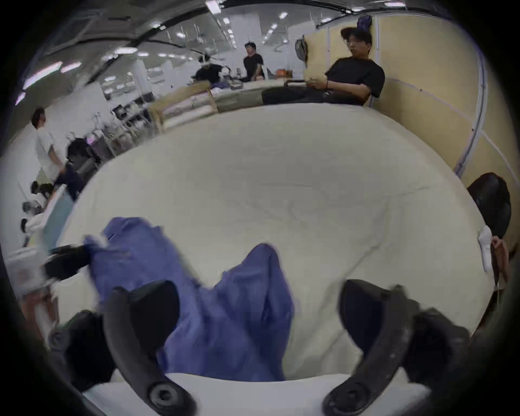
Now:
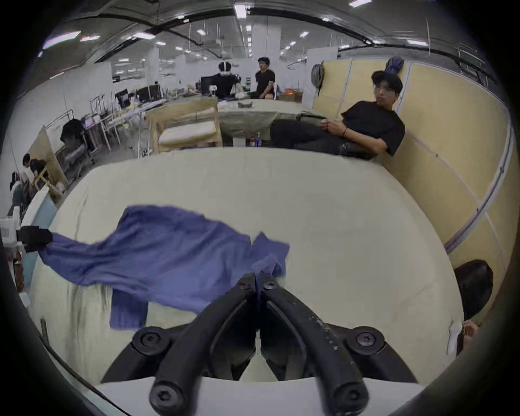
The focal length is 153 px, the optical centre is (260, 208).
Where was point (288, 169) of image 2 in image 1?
[276, 114]
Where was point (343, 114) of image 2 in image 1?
[326, 74]
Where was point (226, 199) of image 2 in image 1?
[222, 138]
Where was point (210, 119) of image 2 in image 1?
[206, 104]
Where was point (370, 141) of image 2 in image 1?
[352, 87]
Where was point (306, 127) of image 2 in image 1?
[294, 90]
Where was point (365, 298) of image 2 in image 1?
[367, 184]
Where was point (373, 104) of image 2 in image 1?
[350, 58]
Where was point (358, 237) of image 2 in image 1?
[348, 144]
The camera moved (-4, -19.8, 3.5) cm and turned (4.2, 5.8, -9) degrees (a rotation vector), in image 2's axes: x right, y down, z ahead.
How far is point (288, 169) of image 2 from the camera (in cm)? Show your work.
Match in image 1: (276, 114)
Lens distortion: too large to triangulate
Estimated depth ≈ 58.2 cm
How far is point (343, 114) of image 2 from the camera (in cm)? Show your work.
Match in image 1: (326, 74)
Lens distortion: too large to triangulate
Estimated depth ≈ 94.3 cm
